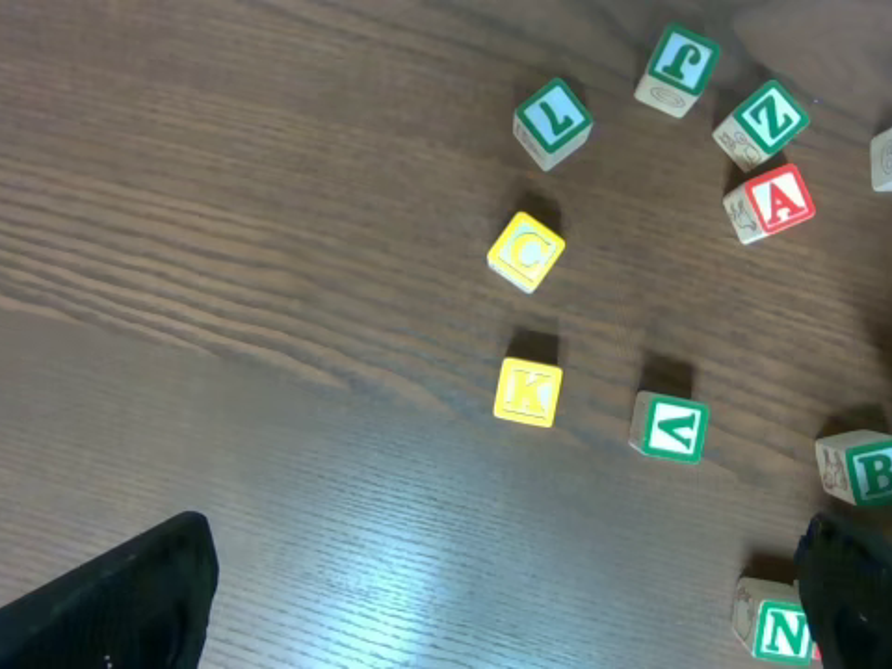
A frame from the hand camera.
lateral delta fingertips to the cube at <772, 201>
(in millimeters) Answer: 138mm to the right to line up with the cube at <772, 201>.
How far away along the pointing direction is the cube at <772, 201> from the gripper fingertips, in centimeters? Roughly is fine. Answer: About 23cm.
